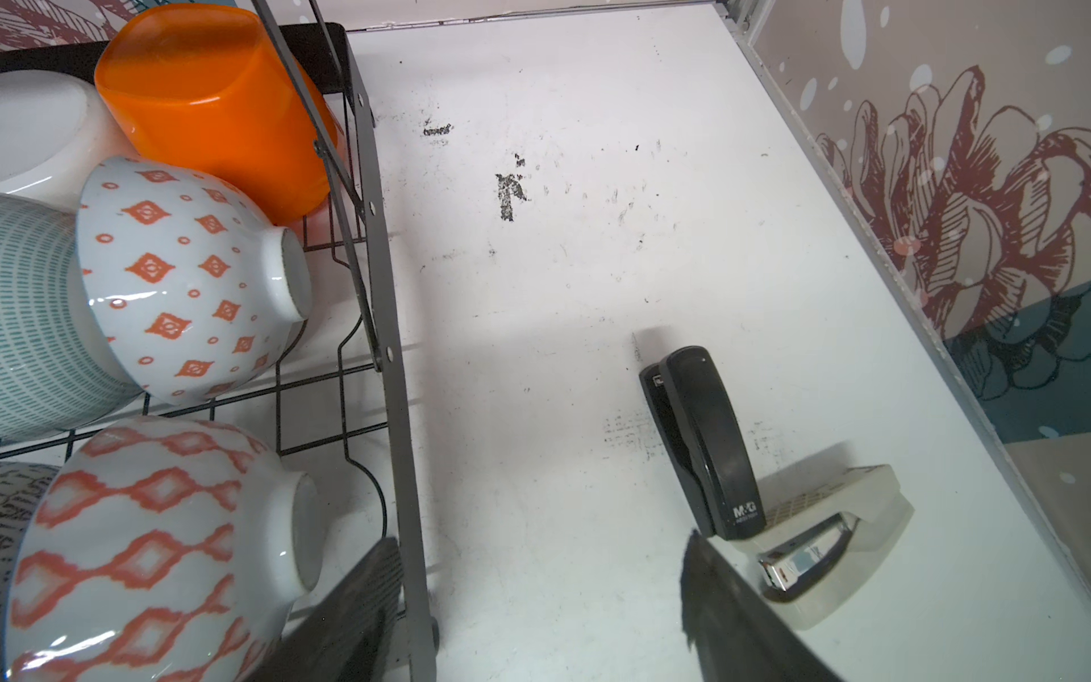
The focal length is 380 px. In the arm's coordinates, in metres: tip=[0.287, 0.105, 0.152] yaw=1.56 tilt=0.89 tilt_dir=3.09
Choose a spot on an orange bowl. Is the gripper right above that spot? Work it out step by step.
Orange bowl: pixel (206, 100)
Where the gripper would land: (527, 533)
Offset right in the image ≈ -0.174 m
Offset up in the image ≈ 0.199 m
Image right, in the arm's axes = (cos(yaw), sin(yaw)) = (cos(1.56), sin(1.56)) = (0.011, 1.000)
Image up, in the arm's axes = (-sin(yaw), cos(yaw)) = (-1.000, 0.011)
Move = offset right * image right + offset up * image up = -0.174 * (0.011, 1.000) + 0.199 * (-1.000, 0.011) = (-0.201, -0.172) m
Goal = tip + move = (0.287, 0.105) + (-0.201, -0.172) = (0.086, -0.067) m
Length of the move = sqrt((-0.201)^2 + (-0.172)^2) = 0.265 m
Lined up (within 0.02 m)? 0.265 >= 0.02, so no
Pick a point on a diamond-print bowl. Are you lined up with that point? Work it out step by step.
Diamond-print bowl: pixel (177, 277)
Where the gripper would land: (527, 533)
Offset right in the image ≈ -0.147 m
Offset up in the image ≈ 0.093 m
Image right, in the arm's axes = (cos(yaw), sin(yaw)) = (cos(1.56), sin(1.56)) = (0.011, 1.000)
Image up, in the arm's axes = (-sin(yaw), cos(yaw)) = (-1.000, 0.011)
Move = offset right * image right + offset up * image up = -0.147 * (0.011, 1.000) + 0.093 * (-1.000, 0.011) = (-0.095, -0.146) m
Goal = tip + move = (0.287, 0.105) + (-0.095, -0.146) = (0.192, -0.041) m
Length of the move = sqrt((-0.095)^2 + (-0.146)^2) = 0.174 m
Lined up (within 0.02 m)? 0.174 >= 0.02, so no
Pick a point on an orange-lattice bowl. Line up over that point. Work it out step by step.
Orange-lattice bowl: pixel (148, 532)
Where the gripper would land: (527, 533)
Offset right in the image ≈ -0.121 m
Offset up in the image ≈ 0.005 m
Image right, in the arm's axes = (cos(yaw), sin(yaw)) = (cos(1.56), sin(1.56)) = (0.011, 1.000)
Image up, in the arm's axes = (-sin(yaw), cos(yaw)) = (-1.000, 0.011)
Move = offset right * image right + offset up * image up = -0.121 * (0.011, 1.000) + 0.005 * (-1.000, 0.011) = (-0.006, -0.121) m
Goal = tip + move = (0.287, 0.105) + (-0.006, -0.121) = (0.281, -0.016) m
Length of the move = sqrt((-0.006)^2 + (-0.121)^2) = 0.121 m
Lined up before moving (within 0.02 m)? 0.121 >= 0.02, so no
